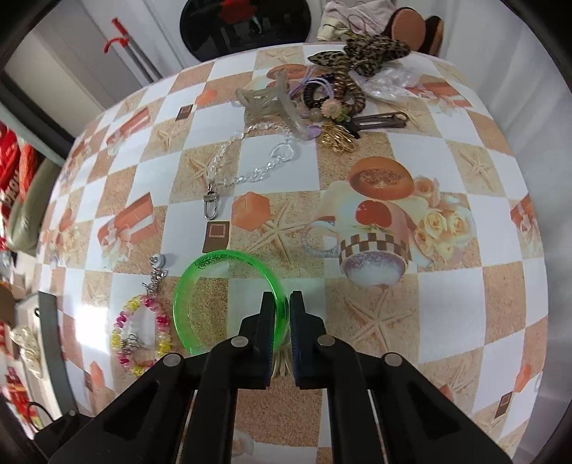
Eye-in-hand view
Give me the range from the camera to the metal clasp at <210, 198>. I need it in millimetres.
168 mm
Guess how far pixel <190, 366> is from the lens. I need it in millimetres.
63 mm
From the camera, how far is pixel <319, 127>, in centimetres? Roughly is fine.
17 cm
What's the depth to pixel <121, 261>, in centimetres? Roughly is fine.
17 cm
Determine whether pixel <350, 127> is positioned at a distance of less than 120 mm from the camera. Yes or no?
no
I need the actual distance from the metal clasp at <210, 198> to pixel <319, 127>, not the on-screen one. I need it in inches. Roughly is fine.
4 in
